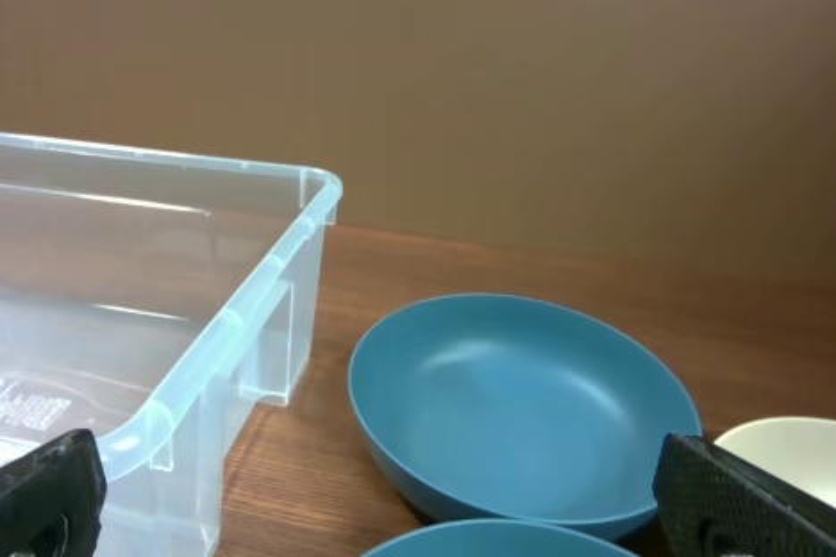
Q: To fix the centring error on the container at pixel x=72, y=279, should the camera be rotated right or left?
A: left
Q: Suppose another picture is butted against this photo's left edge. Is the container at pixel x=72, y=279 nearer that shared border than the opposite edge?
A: yes
